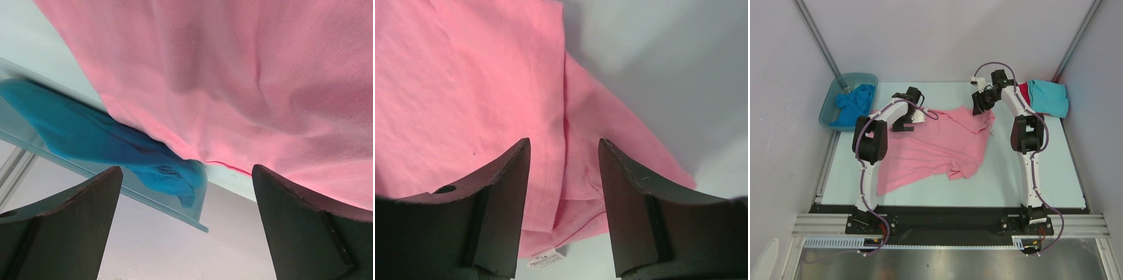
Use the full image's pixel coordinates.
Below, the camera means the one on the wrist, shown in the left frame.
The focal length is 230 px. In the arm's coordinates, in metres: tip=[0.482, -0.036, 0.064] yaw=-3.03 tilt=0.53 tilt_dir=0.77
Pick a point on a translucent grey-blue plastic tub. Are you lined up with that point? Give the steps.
Translucent grey-blue plastic tub: at (87, 172)
Going straight down, the gripper lands at: (210, 116)
Gap right in the image ≈ -0.107 m
Gap up in the image ≈ -0.097 m
Image right, in the arm's axes = (cos(yaw), sin(yaw)) = (cos(-3.03), sin(-3.03)) = (-0.994, -0.111)
Image up, in the arm's axes = (-sin(yaw), cos(yaw)) = (0.111, -0.994)
Move = gap right × image right + gap up × image up = -0.107 × (-0.994, -0.111) + (-0.097) × (0.111, -0.994) = (0.096, 0.108) m
New position = tip + move = (0.482, -0.036) + (0.096, 0.108) = (0.578, 0.072) m
Length of the move = √(0.096² + 0.108²) = 0.144 m
Lined up (within 0.02 m)? 0.144 ≥ 0.02, so no
